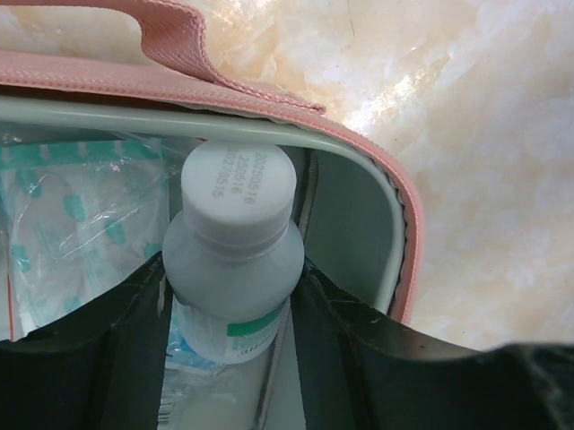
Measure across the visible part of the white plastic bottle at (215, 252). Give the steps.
True span: about 4.4 cm
Endpoints: (162, 250), (303, 256)
Span in the image = sqrt((303 - 162)^2 + (256 - 250)^2) = 141 px
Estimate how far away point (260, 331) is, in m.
0.129
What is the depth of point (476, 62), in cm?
17.2
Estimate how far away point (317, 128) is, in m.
0.091
